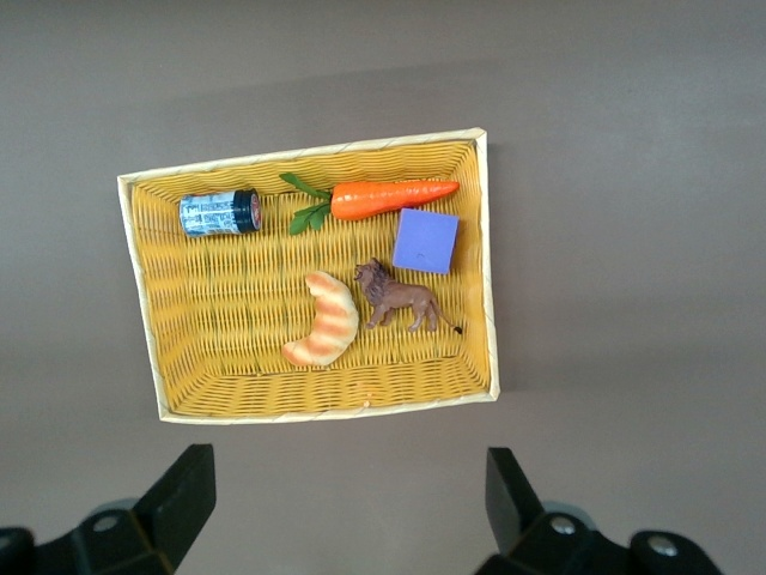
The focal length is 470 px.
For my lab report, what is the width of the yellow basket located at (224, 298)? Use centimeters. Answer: approx. 38.3 centimeters
